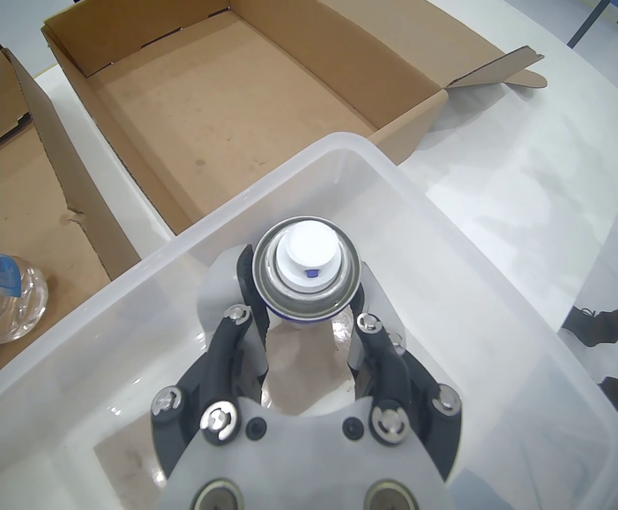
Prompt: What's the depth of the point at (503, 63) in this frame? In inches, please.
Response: 6.9 inches.

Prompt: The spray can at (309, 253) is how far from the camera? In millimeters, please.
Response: 86 millimeters.

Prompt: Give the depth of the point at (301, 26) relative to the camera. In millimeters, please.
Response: 220 millimeters.

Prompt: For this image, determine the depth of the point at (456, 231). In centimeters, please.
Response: 9.8 centimeters.

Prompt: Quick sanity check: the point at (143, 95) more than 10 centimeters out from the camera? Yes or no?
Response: Yes.

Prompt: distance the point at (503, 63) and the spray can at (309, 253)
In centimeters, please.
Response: 25.3 centimeters.

